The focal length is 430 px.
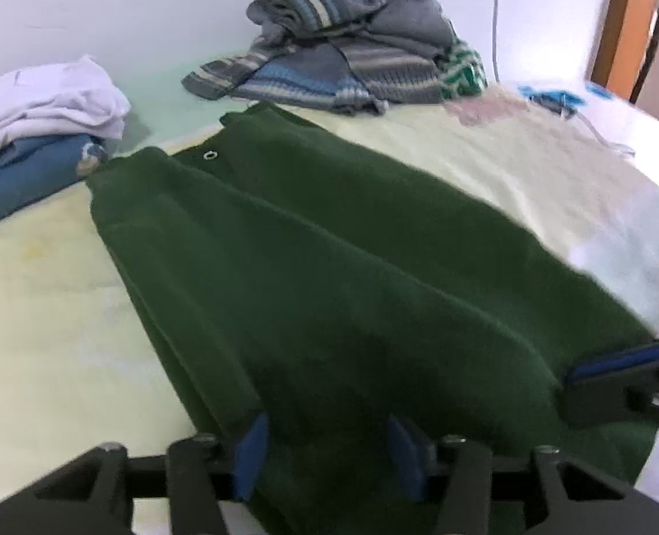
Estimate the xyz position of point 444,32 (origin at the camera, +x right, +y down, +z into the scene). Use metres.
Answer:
(0.129, -0.274, 0.432)

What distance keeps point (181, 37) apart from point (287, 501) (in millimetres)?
587

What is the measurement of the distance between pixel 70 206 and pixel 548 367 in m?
0.342

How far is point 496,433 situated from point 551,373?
0.143 ft

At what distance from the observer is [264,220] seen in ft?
0.788

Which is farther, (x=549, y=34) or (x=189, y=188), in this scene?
(x=549, y=34)

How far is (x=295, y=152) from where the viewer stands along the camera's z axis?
0.294 metres

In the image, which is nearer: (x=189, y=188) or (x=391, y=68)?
(x=189, y=188)

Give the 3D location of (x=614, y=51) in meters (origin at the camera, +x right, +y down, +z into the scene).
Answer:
(0.912, -0.739, 1.049)

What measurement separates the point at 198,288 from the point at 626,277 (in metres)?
0.267

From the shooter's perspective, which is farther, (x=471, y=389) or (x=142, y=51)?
(x=142, y=51)

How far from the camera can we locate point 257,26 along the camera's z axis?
0.563 meters

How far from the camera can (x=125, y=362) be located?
0.194 meters

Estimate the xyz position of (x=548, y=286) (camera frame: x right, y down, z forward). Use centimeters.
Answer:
(11.1, 0.7, 19.9)

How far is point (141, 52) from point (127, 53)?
20 mm

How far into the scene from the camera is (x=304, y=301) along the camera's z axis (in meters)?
0.194

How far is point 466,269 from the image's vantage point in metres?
0.212

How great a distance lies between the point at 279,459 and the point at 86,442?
0.096 m

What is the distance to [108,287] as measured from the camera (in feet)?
0.762

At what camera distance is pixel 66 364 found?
0.630 ft

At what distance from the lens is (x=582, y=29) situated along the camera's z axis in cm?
98.1

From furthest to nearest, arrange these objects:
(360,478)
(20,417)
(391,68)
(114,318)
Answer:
(391,68), (114,318), (20,417), (360,478)

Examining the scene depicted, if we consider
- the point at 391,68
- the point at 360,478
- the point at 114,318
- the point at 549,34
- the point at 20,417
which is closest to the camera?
the point at 360,478
